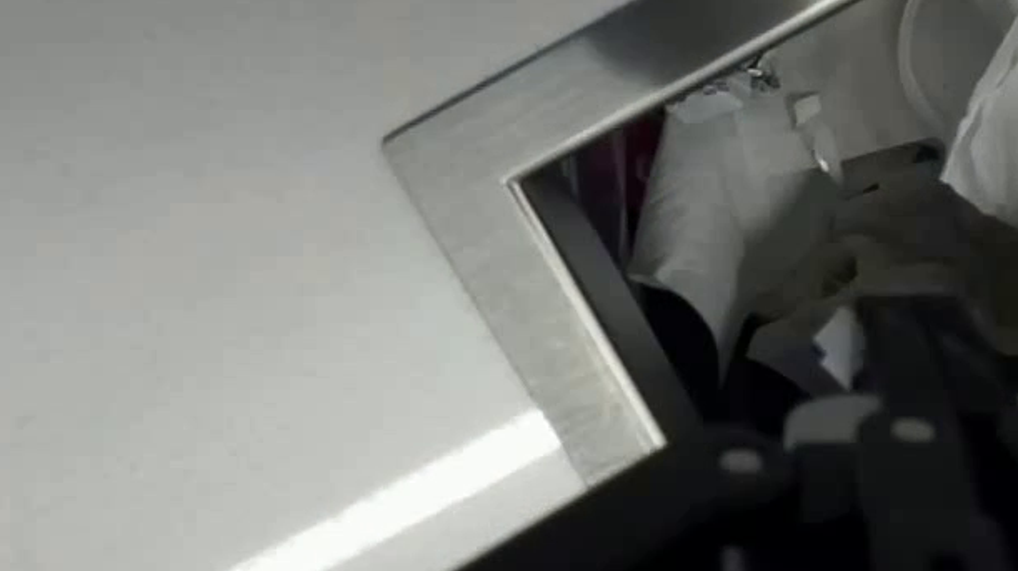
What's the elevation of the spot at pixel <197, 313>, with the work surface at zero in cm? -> 0.0 cm
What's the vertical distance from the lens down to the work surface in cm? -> 22.4 cm
